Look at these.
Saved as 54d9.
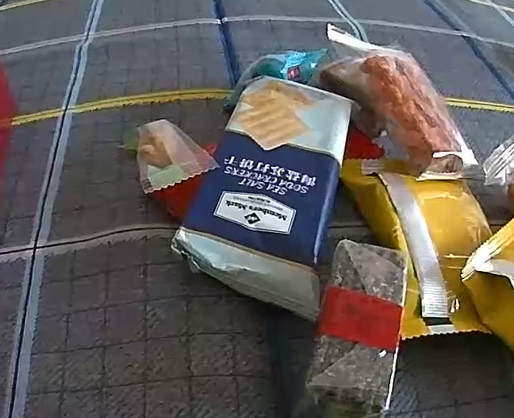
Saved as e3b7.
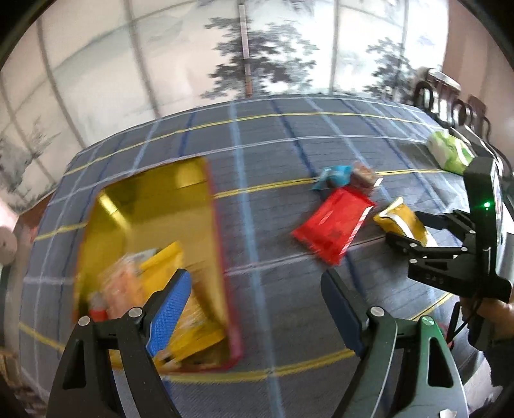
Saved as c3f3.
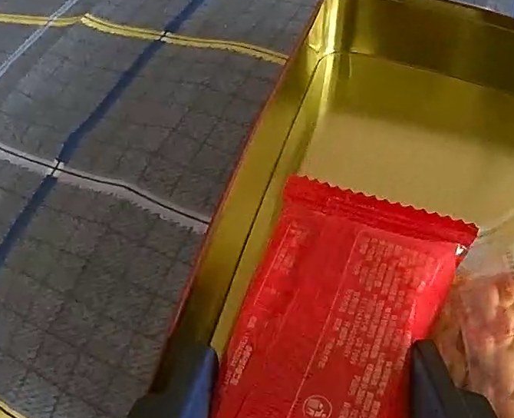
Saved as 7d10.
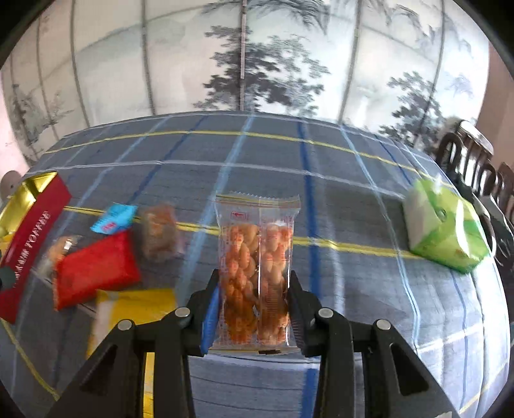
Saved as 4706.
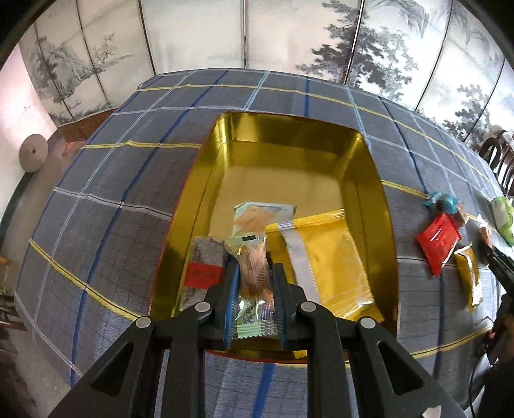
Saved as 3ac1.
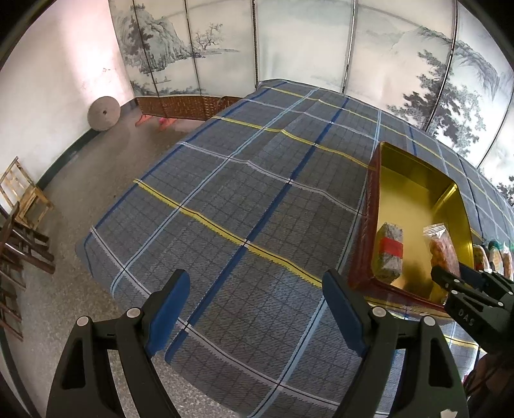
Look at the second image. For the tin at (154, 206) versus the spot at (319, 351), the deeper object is the tin at (154, 206).
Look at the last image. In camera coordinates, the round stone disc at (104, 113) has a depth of 1.661 m.
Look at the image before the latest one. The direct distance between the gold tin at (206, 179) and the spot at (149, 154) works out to 0.118 m.
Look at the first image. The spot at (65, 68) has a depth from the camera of 0.314 m.
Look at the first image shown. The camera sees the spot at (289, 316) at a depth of 0.184 m.
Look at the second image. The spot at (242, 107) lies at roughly 0.428 m from the camera.
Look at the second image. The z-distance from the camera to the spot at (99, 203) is 0.216 m.
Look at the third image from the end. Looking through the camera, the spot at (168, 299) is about 0.127 m away.
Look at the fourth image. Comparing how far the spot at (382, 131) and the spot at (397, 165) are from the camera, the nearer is the spot at (397, 165).
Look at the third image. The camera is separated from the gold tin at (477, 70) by 0.224 m.
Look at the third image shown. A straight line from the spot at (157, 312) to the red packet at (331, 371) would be 0.091 m long.
